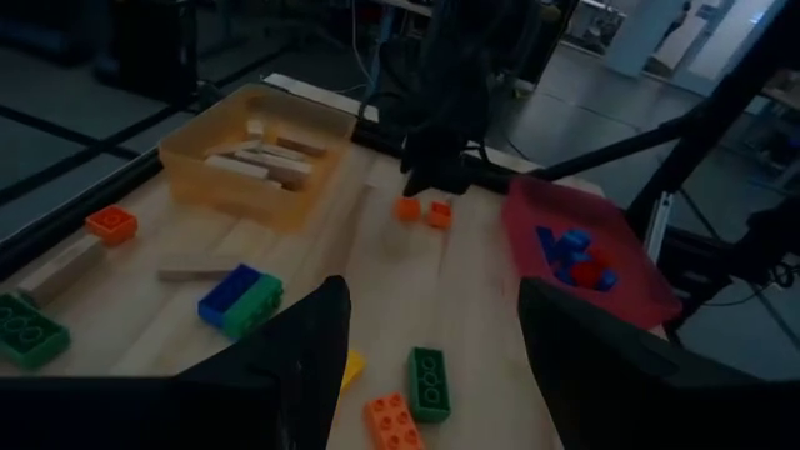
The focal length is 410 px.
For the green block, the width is 36 mm.
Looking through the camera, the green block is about 379 mm away.
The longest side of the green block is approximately 68 mm.
